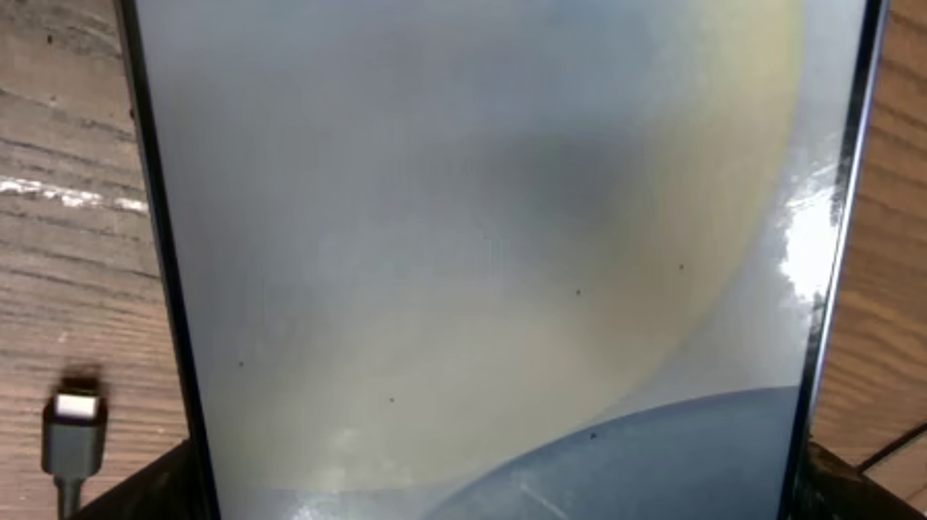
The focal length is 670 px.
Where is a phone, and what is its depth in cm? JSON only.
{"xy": [502, 71], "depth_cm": 6.0}
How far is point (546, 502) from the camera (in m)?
0.079
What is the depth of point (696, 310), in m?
0.070
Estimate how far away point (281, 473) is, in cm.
7.6
